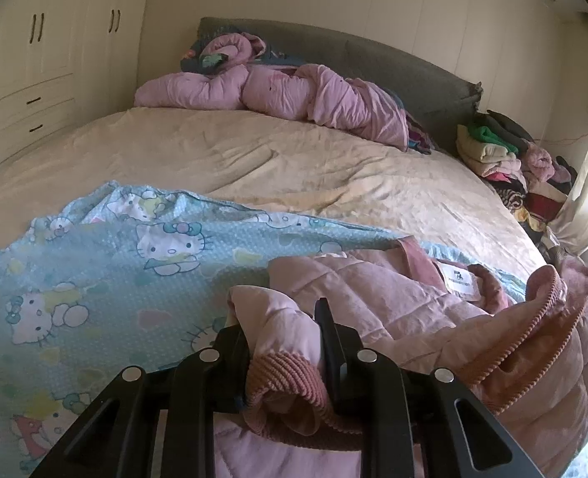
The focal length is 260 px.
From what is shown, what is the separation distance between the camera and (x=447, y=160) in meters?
1.23

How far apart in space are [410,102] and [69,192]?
6.109ft

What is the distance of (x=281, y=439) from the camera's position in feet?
0.25

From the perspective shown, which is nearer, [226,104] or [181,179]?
[181,179]

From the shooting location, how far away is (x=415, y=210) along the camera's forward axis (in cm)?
57.7

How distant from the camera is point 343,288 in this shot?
21.8 centimetres

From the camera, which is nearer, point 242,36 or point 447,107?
point 242,36

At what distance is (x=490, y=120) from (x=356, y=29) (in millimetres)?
1142

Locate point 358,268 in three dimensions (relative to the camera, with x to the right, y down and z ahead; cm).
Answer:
(6.1, 2.7, 23.8)

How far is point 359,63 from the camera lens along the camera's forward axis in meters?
1.41

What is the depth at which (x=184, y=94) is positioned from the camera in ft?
3.18

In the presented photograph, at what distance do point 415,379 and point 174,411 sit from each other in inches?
2.91

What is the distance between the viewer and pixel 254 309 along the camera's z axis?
0.10m

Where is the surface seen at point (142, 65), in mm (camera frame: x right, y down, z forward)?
(-1392, -1644, 1681)

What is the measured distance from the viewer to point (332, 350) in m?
0.08

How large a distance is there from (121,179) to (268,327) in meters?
0.53

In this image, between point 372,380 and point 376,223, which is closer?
point 372,380

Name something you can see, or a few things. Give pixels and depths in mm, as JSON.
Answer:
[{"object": "cream bedspread", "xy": [287, 155], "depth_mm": 689}, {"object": "light-blue cartoon-cat sheet", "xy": [91, 272], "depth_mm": 242}, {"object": "pink quilted jacket", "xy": [412, 314], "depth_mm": 205}, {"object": "grey headboard", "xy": [391, 63], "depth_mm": 1383}, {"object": "crumpled pink duvet", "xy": [287, 88], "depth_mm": 1013}]
